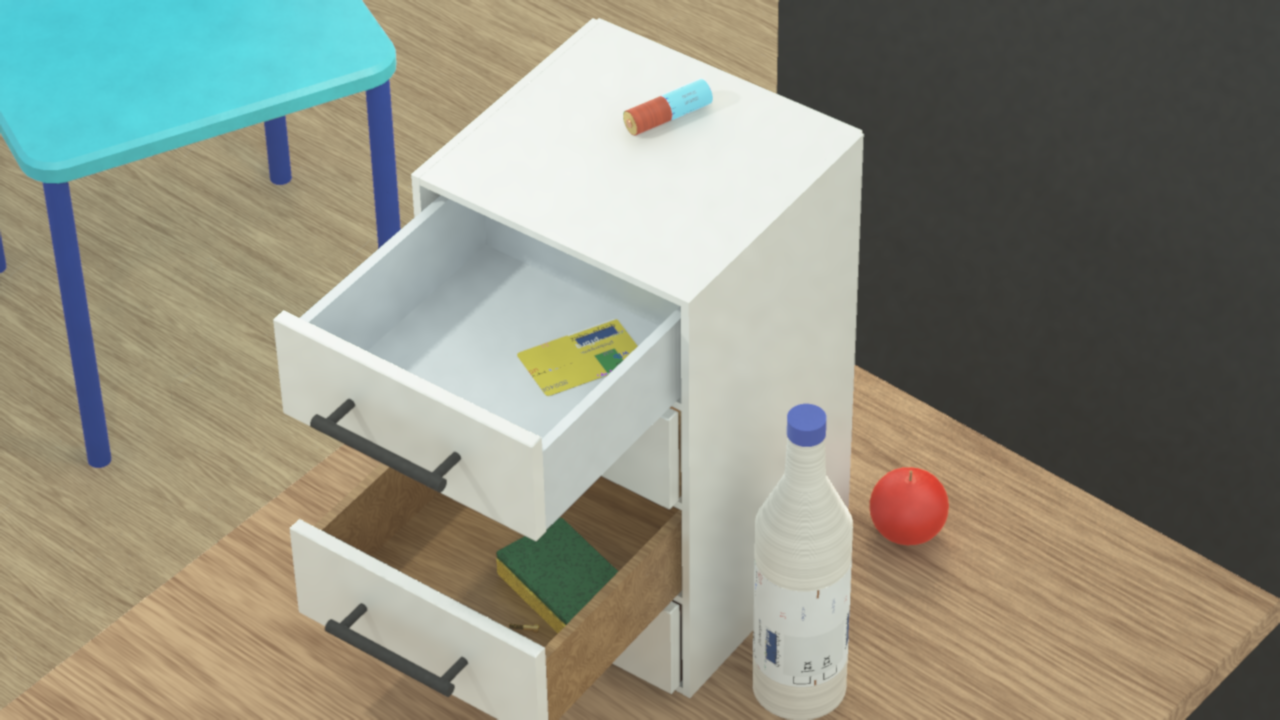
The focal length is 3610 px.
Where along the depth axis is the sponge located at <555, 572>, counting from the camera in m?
2.83
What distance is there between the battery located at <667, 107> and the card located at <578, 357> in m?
0.21
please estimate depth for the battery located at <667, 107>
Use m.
2.76
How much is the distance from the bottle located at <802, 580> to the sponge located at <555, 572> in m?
0.20
